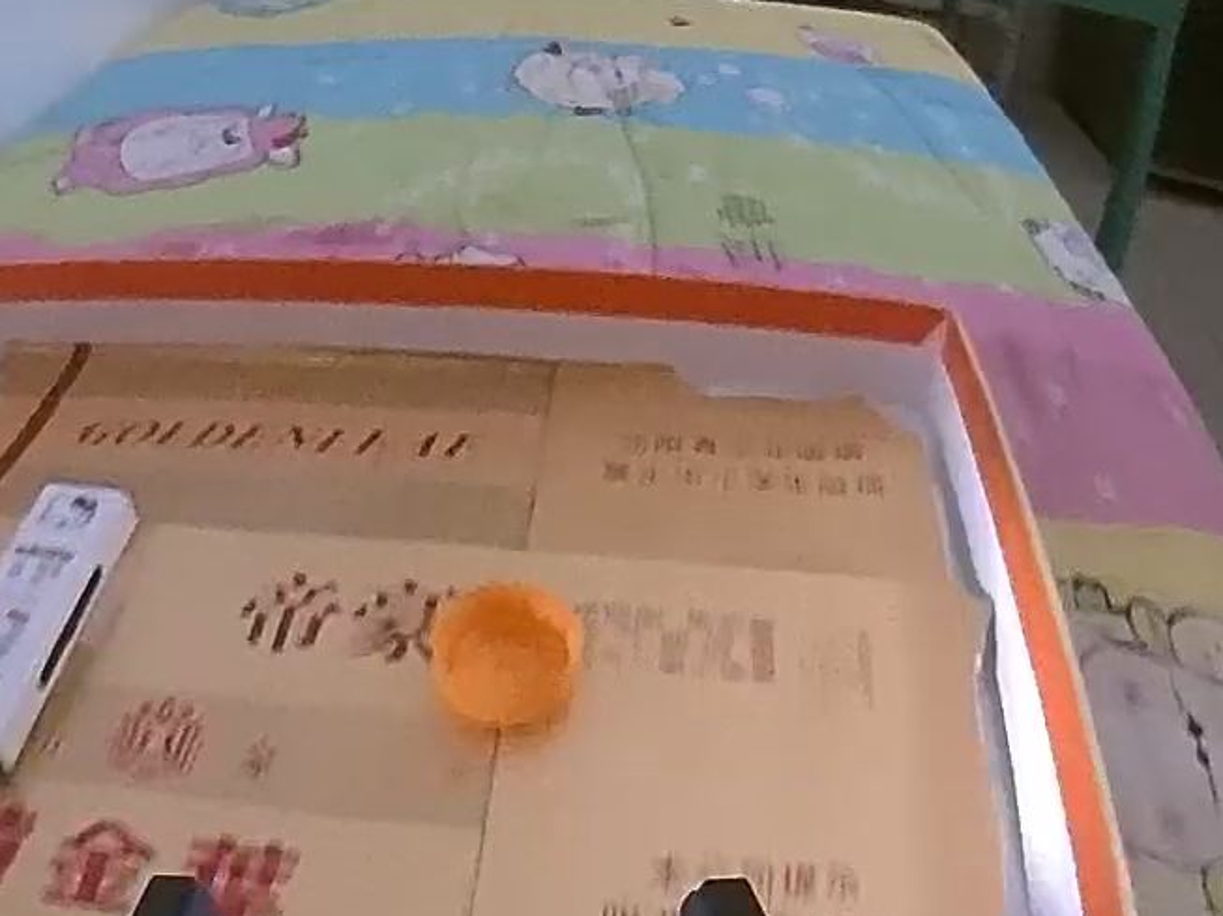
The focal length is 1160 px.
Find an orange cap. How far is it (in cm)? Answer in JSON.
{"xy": [508, 652], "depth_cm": 24.3}
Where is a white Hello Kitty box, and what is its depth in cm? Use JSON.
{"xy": [19, 622], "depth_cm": 24.3}
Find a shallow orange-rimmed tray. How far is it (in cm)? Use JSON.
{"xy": [465, 295], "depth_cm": 31.9}
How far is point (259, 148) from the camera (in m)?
0.472
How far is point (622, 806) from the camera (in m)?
0.220
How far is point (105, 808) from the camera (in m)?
0.224
